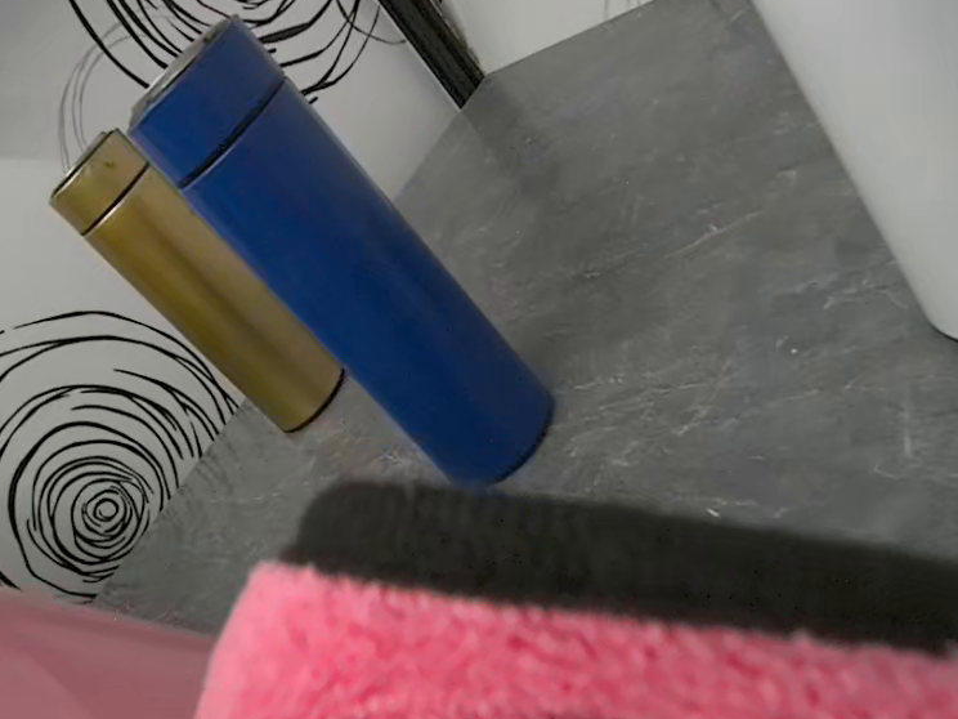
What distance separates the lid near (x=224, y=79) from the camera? 32.9 centimetres.
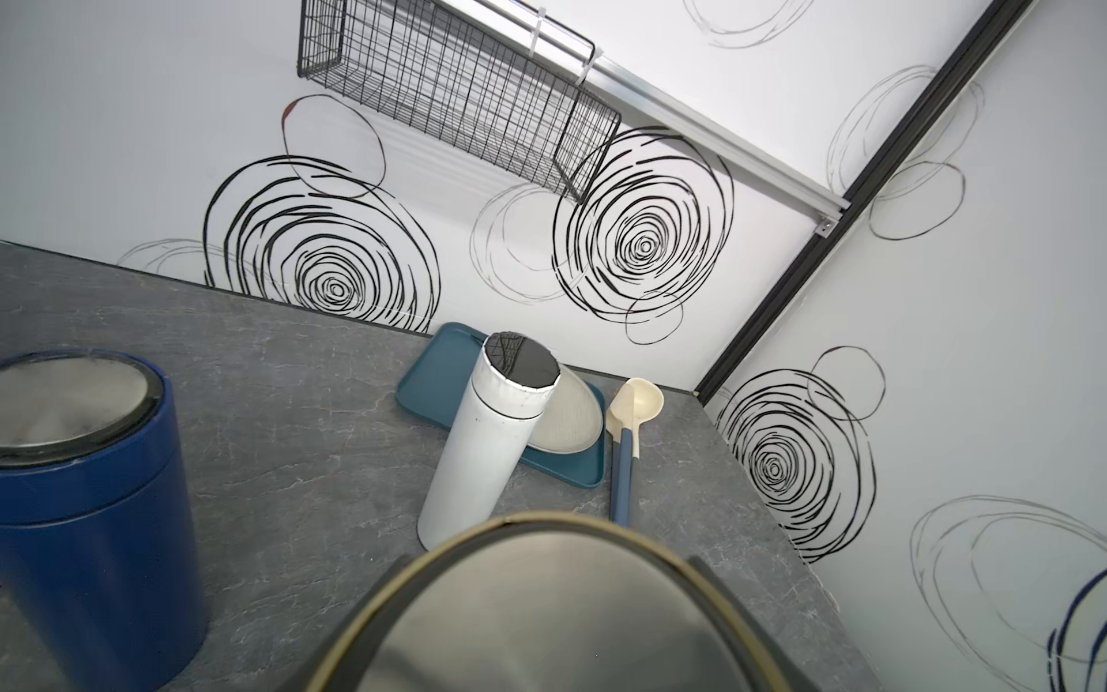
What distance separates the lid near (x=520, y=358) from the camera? 29.4 centimetres.
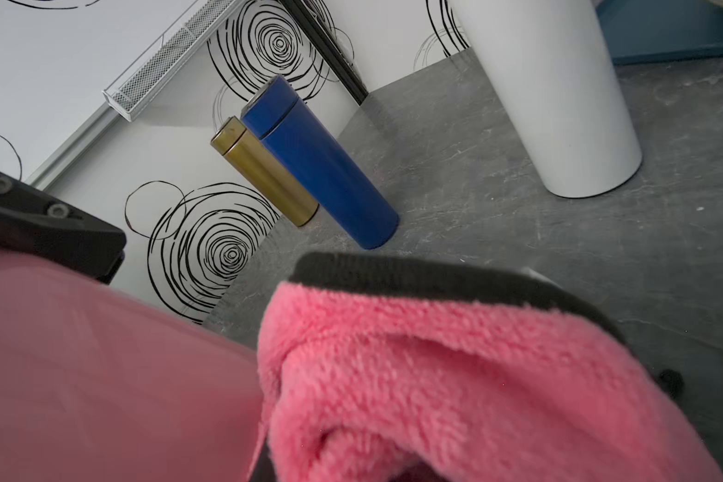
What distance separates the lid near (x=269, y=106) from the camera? 31.2 centimetres.
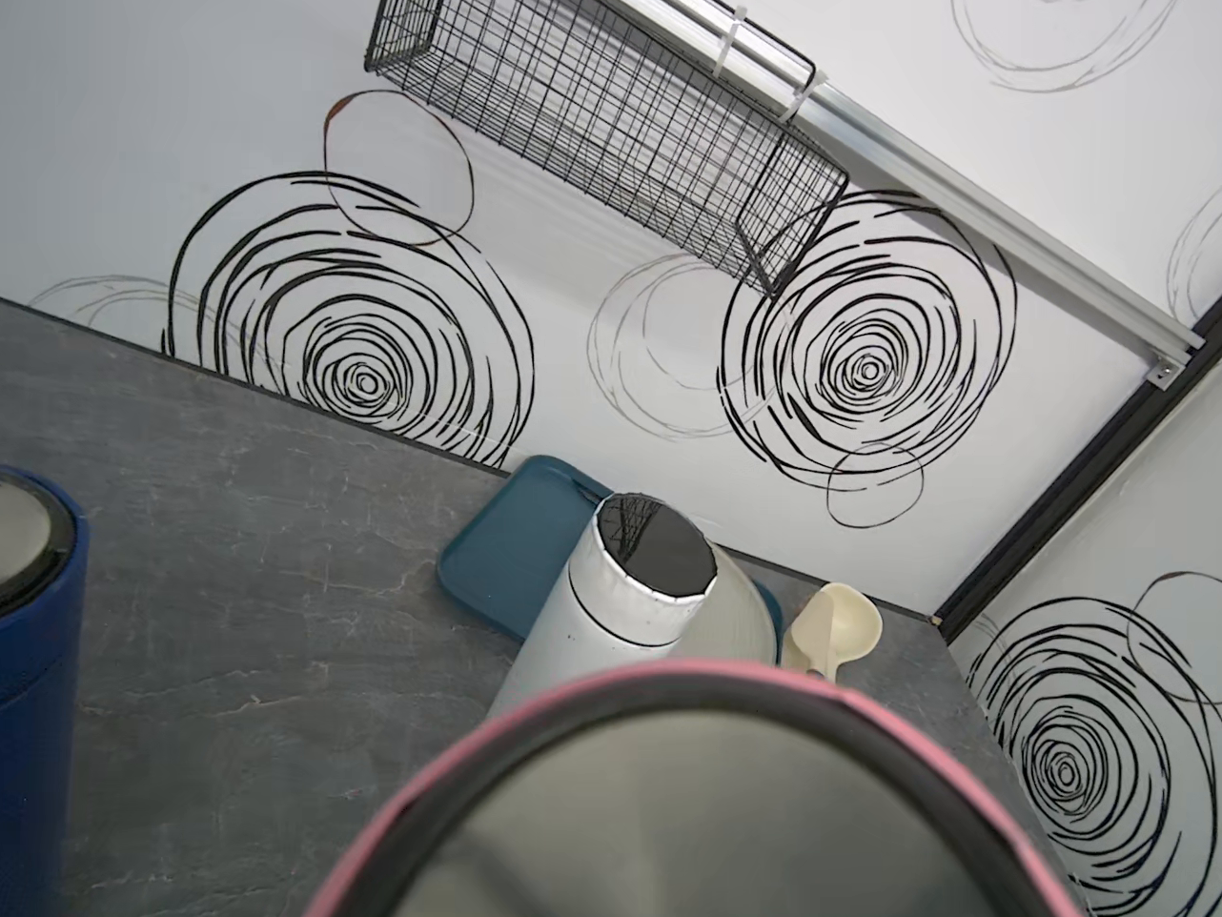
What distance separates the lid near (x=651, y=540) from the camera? 29.4 centimetres.
